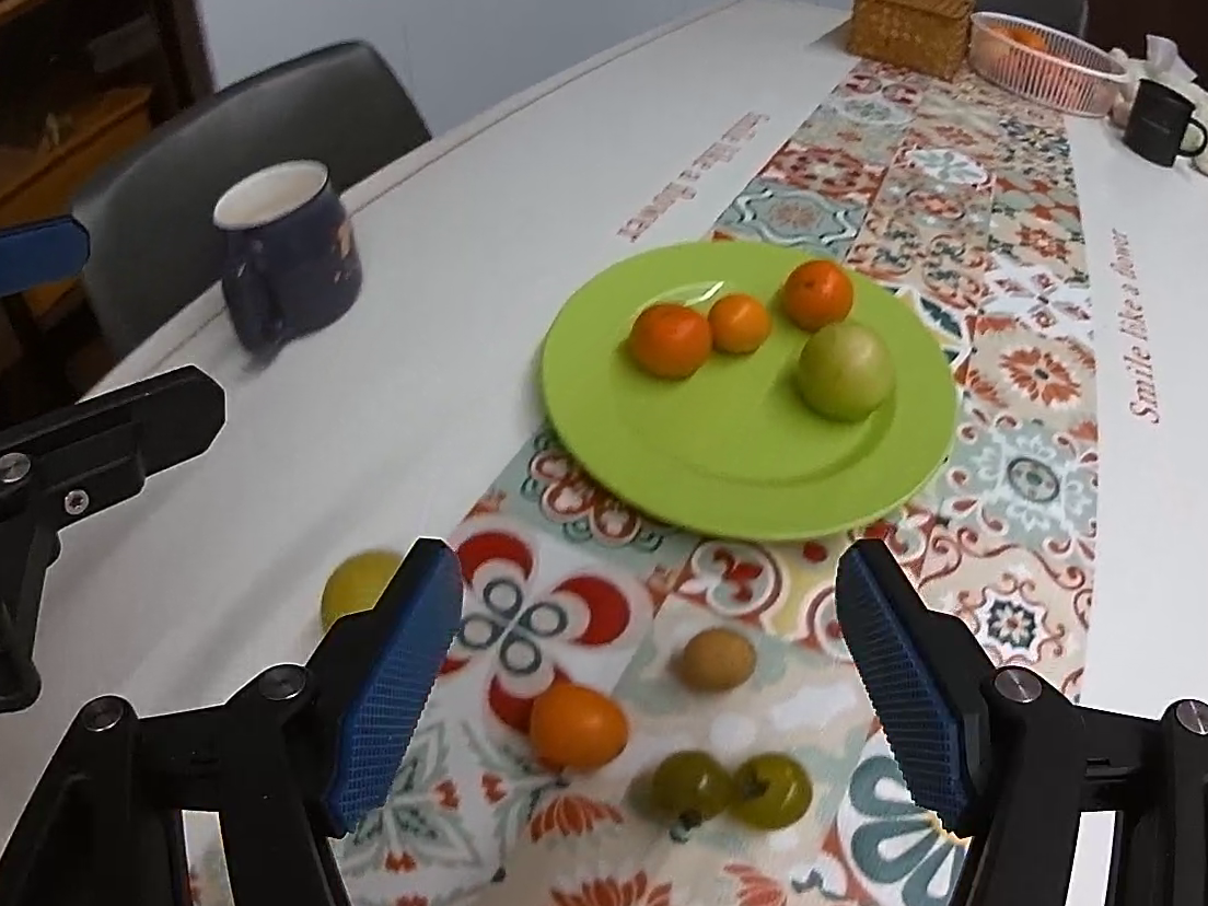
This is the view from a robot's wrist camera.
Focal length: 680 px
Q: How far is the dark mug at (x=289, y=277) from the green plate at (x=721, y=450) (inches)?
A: Around 11 in, point to point.
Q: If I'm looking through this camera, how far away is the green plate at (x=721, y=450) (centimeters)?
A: That's 33 cm.
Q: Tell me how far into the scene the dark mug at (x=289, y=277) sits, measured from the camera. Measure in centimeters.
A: Roughly 36 cm from the viewpoint.
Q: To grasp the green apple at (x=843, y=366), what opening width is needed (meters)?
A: 0.05 m
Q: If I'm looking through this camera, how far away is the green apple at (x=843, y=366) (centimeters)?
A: Looks like 32 cm.
